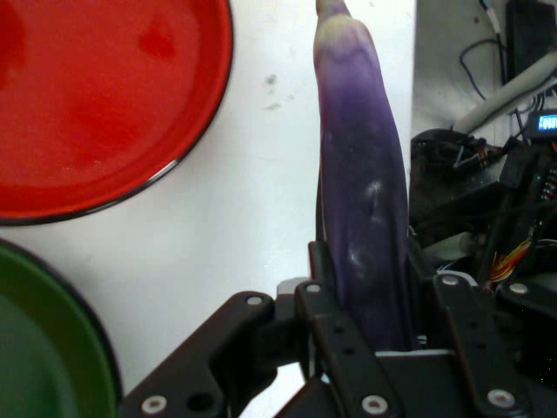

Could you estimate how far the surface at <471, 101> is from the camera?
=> 105.4 cm
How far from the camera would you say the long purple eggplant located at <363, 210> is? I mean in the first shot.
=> 17.1 cm
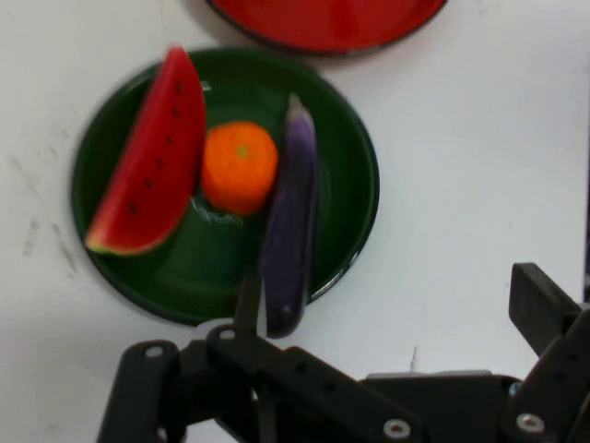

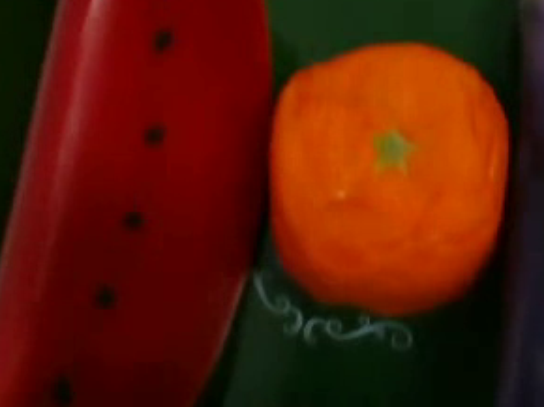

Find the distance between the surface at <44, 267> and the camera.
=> 22.3 cm
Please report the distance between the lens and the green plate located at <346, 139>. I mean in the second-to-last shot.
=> 43.0 cm
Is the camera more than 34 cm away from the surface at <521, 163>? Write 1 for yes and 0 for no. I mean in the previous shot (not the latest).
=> 1
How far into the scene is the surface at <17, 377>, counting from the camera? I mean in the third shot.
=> 22.0 cm
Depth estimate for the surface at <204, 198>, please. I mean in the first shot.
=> 34.7 cm
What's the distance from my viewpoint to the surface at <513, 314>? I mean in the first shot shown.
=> 14.7 cm
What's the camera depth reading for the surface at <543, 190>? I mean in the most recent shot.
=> 24.5 cm
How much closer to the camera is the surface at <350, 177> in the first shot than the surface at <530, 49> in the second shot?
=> 32.2 cm
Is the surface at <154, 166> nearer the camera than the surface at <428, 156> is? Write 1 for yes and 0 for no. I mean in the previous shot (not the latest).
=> 1
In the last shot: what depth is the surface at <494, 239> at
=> 24.8 cm
